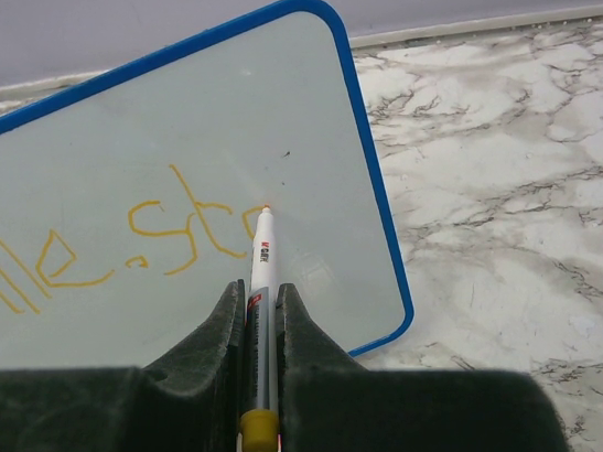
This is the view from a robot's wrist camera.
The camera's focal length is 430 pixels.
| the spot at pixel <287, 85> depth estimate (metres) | 0.19 |
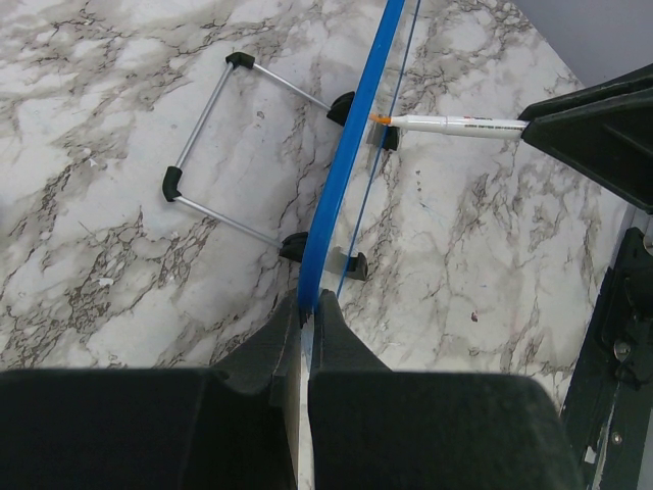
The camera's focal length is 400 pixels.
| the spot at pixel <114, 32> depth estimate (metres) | 0.31 |
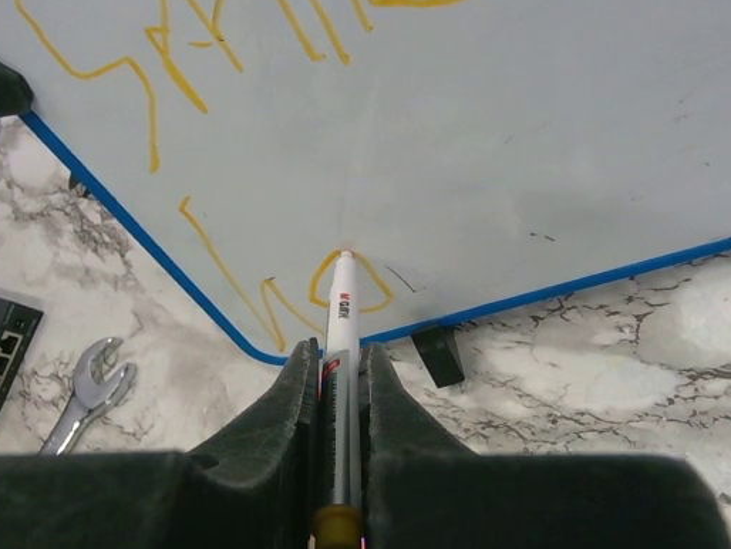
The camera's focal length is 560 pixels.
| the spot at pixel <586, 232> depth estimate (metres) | 0.20 |
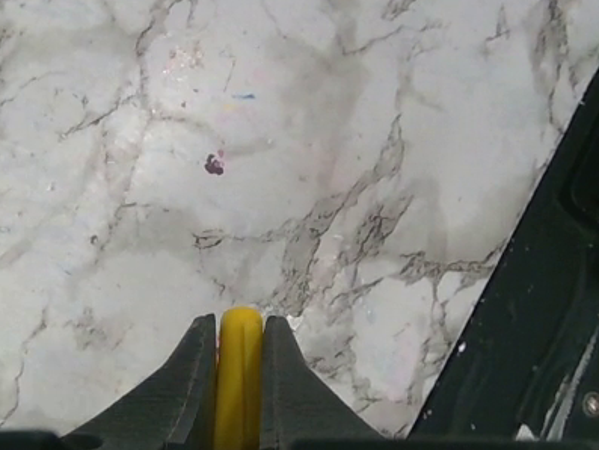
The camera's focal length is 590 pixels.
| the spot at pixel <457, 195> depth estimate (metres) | 0.30 |
